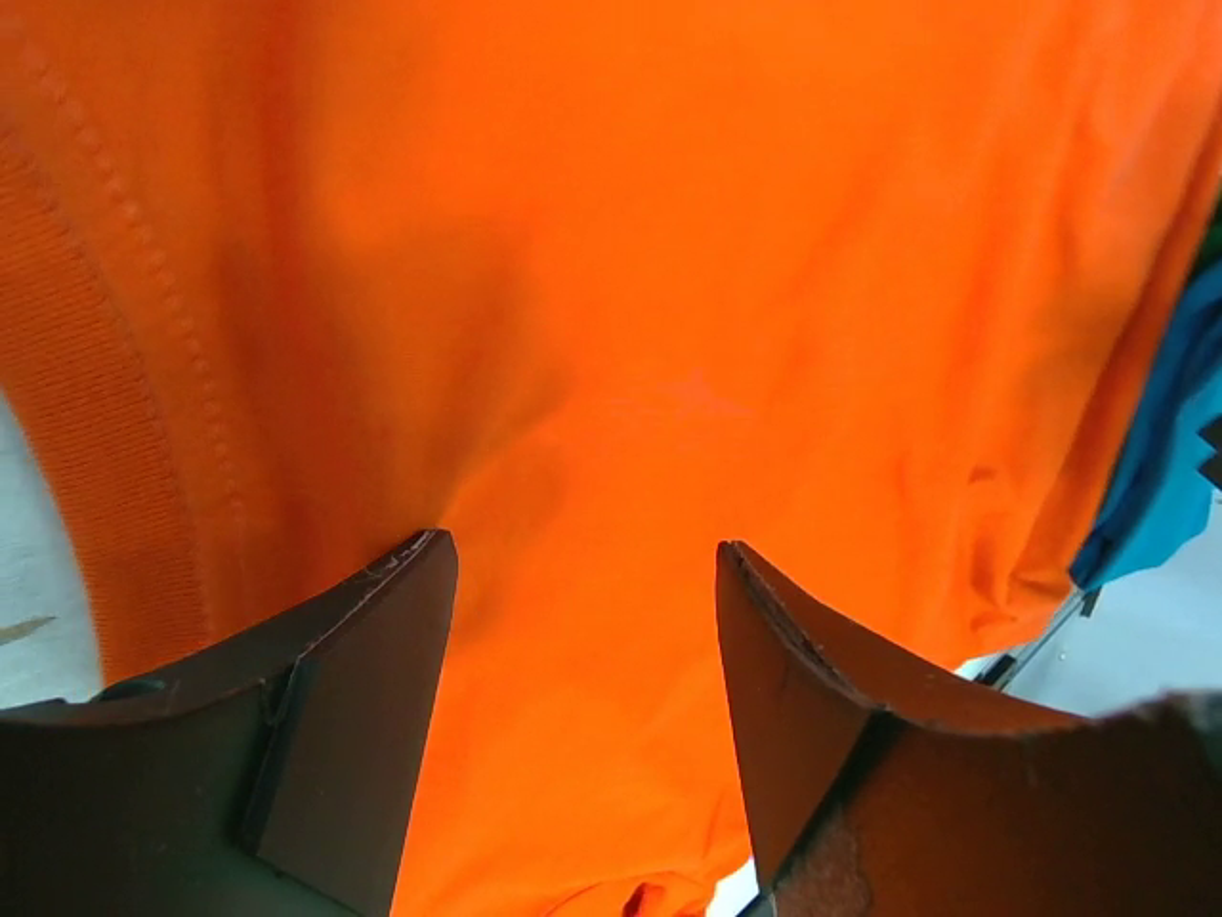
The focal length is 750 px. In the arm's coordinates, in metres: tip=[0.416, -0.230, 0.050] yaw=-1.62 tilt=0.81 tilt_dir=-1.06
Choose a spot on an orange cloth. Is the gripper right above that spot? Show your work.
Orange cloth: pixel (600, 287)
Spot straight below the gripper: (499, 497)
Offset right in the image ≈ 0.030 m
Offset up in the image ≈ 0.043 m
Image right, in the arm's axes = (cos(yaw), sin(yaw)) = (cos(-1.62), sin(-1.62)) = (-0.049, -0.999)
Image up, in the arm's axes = (-sin(yaw), cos(yaw)) = (0.999, -0.049)
Move = offset right × image right + offset up × image up = 0.030 × (-0.049, -0.999) + 0.043 × (0.999, -0.049) = (0.041, -0.032) m
Target = tip + move = (0.416, -0.230) + (0.041, -0.032) = (0.457, -0.262) m
Length of the move = √(0.041² + (-0.032)²) = 0.052 m
Lined up (within 0.02 m)? 0.052 ≥ 0.02, so no
